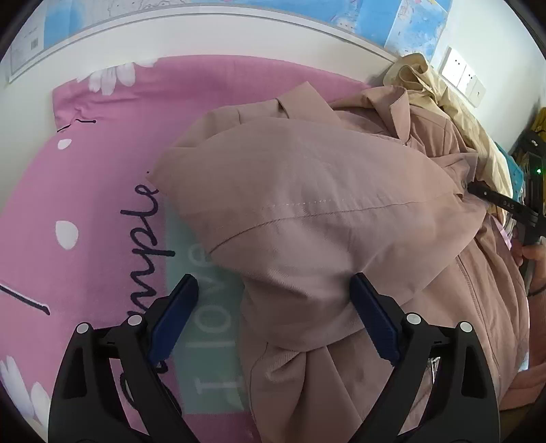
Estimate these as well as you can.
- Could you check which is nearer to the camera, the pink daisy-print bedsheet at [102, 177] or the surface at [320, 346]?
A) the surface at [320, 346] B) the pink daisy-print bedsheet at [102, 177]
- A
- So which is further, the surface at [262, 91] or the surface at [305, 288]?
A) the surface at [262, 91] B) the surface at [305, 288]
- A
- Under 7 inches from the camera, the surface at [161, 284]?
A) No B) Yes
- B
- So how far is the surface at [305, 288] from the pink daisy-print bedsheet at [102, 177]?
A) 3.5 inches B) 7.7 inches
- B
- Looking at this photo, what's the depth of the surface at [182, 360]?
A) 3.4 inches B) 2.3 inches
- A
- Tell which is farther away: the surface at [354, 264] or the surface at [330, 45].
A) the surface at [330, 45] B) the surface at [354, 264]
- A
